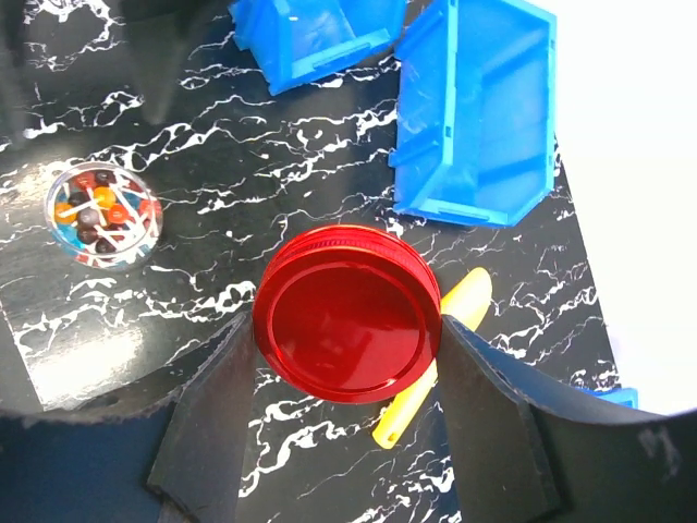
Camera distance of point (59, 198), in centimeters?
27.9 centimeters

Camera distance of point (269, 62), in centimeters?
41.0 centimeters

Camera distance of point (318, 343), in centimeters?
14.2 centimeters

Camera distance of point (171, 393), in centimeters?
8.1 centimeters

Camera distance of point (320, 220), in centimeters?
47.1 centimeters

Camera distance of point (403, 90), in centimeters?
51.3 centimeters

